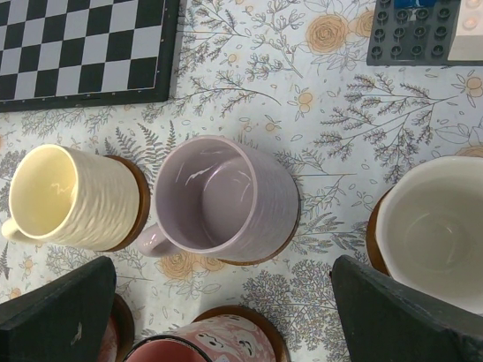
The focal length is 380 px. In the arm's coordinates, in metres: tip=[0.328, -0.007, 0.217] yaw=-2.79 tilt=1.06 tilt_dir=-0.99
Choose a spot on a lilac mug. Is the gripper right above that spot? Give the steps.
Lilac mug: pixel (225, 189)
Where the gripper would land: (316, 267)
Offset right in the image ≈ -0.087 m
Offset up in the image ≈ 0.078 m
Image right, in the arm's axes = (cos(yaw), sin(yaw)) = (cos(-2.79), sin(-2.79)) = (-0.939, -0.344)
Image up, in the arm's axes = (-sin(yaw), cos(yaw)) = (0.344, -0.939)
Move = offset right * image right + offset up * image up = -0.087 * (-0.939, -0.344) + 0.078 * (0.344, -0.939) = (0.109, -0.043) m
Goal = tip + move = (0.328, -0.007) + (0.109, -0.043) = (0.437, -0.050) m
Distance to move = sqrt(0.109^2 + (-0.043)^2) = 0.117 m
Lined up (within 0.02 m)? 0.117 >= 0.02, so no
